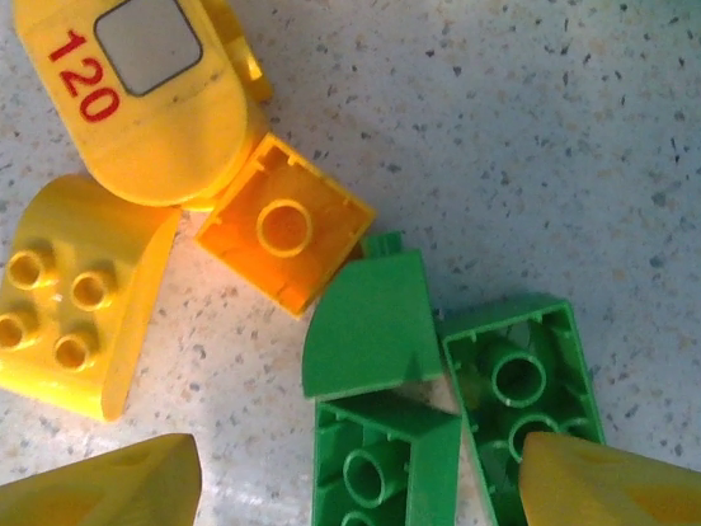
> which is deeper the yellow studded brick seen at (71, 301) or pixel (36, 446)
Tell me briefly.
Pixel (36, 446).
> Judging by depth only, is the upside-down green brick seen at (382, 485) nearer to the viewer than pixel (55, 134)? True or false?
true
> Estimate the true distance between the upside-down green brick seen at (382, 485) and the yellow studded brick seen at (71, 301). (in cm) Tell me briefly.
Best guess: 8.7 cm.
